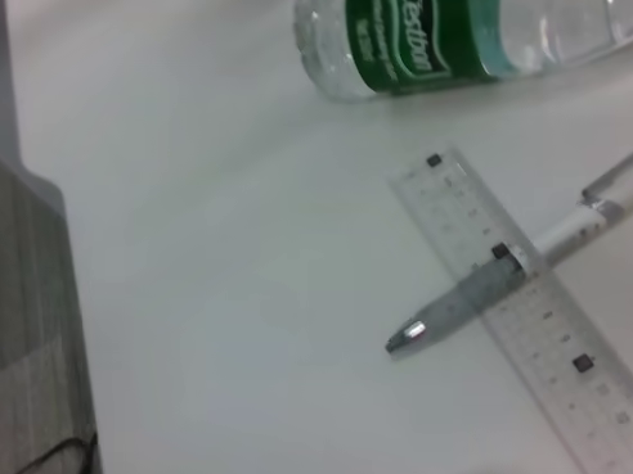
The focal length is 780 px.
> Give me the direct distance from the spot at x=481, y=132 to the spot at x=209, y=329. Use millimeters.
around 144 mm
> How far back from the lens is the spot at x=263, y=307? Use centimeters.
around 32.8 cm
